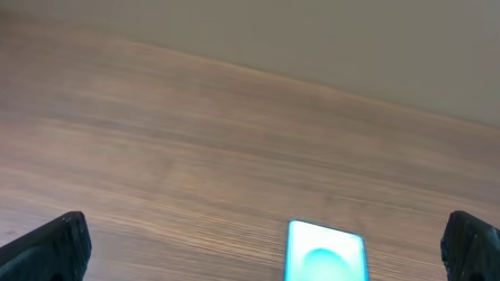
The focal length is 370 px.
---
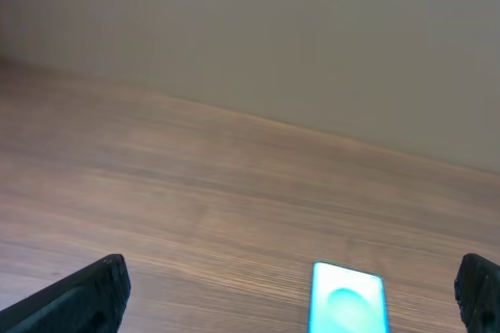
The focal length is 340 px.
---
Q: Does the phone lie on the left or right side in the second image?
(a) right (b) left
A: (a) right
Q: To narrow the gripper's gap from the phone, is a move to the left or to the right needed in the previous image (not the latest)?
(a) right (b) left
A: (a) right
